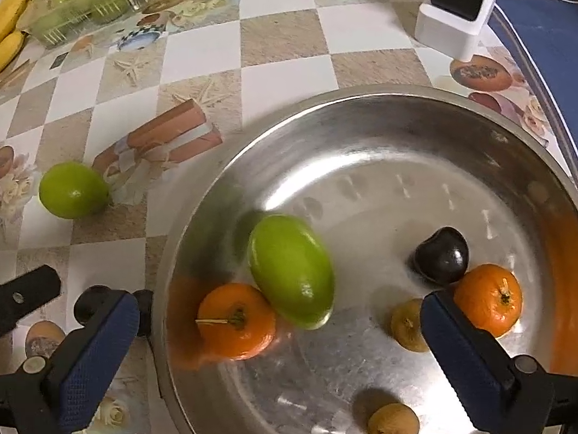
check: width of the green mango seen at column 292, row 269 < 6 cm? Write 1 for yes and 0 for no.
1
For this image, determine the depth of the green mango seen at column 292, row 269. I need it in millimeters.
Approx. 142 mm
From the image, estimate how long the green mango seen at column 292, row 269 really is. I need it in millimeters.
Approx. 54 mm
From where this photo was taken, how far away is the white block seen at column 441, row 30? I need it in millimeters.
Approx. 198 mm
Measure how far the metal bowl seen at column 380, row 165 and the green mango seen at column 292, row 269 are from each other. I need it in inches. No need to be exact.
Approx. 3 in
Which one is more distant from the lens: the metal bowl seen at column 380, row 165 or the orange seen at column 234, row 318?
The metal bowl
